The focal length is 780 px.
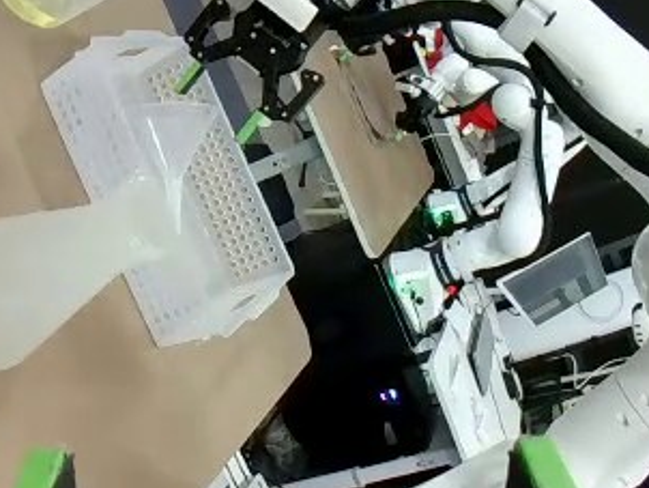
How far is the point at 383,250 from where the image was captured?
1952 millimetres

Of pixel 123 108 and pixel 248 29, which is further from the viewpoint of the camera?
pixel 248 29

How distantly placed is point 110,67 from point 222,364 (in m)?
0.325

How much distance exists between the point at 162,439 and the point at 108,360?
8.8 centimetres

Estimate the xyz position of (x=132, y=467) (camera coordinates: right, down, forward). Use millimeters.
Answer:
(-155, 182, 602)

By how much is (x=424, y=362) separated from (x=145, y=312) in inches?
51.63

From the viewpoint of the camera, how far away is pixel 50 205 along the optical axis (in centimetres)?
62.7

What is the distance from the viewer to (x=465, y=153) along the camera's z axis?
3739 mm

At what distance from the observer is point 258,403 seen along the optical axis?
0.836m

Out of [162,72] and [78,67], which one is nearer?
[78,67]

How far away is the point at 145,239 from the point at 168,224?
0.025 m

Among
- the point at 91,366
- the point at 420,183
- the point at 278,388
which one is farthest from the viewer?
the point at 420,183

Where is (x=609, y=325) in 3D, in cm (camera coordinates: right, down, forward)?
(115.8, 32.9, 301.4)

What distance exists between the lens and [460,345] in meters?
2.169

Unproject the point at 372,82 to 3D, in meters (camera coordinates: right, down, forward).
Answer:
(0.156, -0.514, 2.449)

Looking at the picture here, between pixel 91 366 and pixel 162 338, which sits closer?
pixel 91 366

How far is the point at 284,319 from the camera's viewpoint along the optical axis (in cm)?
97.5

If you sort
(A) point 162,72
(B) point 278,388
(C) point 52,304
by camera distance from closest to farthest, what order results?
1. (C) point 52,304
2. (A) point 162,72
3. (B) point 278,388

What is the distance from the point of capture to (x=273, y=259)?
86.0 centimetres

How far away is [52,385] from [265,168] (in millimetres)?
1353

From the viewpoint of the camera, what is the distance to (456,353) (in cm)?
210.6

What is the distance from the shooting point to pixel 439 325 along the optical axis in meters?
2.073

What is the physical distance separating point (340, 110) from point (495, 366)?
102.9 centimetres
